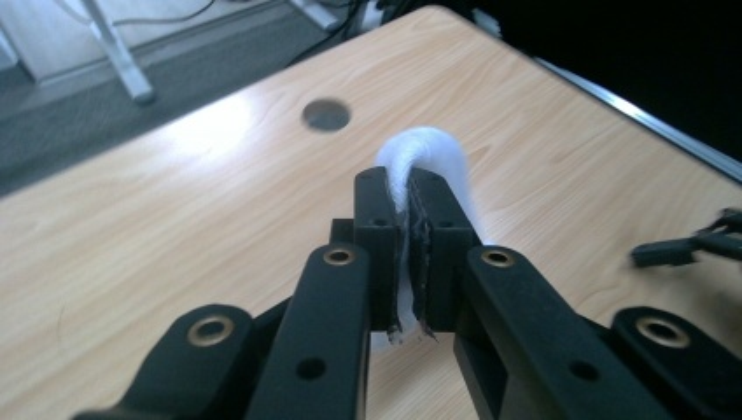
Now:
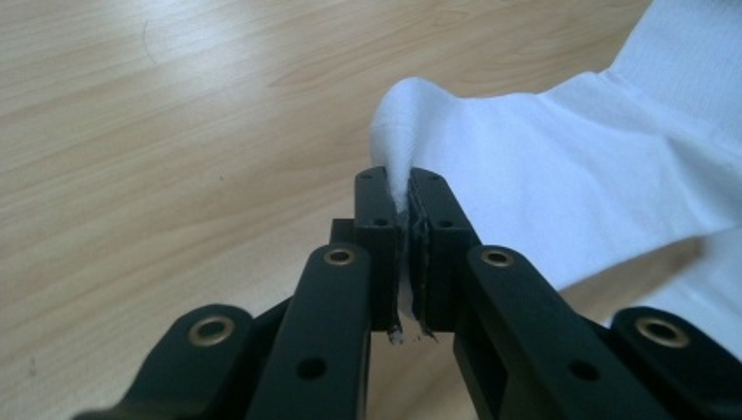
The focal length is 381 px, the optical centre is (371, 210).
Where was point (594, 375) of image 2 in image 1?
on the gripper
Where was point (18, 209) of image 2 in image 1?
out of view
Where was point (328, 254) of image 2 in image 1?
on the gripper
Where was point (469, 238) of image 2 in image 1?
on the gripper
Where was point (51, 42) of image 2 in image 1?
out of view
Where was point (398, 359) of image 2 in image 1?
out of view
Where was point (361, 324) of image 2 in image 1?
on the gripper
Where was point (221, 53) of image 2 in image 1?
[128, 338]
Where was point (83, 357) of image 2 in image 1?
out of view
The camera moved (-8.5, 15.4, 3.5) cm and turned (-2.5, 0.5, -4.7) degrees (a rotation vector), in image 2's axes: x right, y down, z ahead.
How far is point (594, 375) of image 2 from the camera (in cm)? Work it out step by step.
Same point in image 1: it moves with the camera, so can't triangulate
Depth ~ 5.0 cm
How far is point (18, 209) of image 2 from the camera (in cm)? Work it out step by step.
Same point in image 1: out of view, so can't triangulate
Depth ~ 16.0 cm
